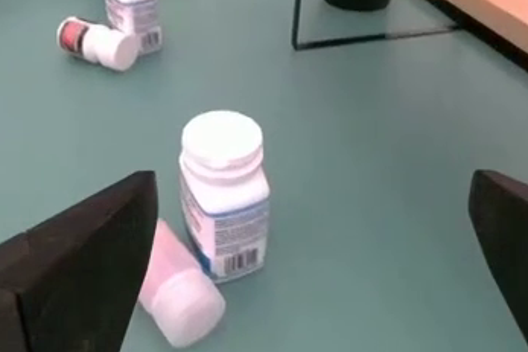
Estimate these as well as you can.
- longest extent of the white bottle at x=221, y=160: 9.0 cm.
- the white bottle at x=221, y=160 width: 4.4 cm.
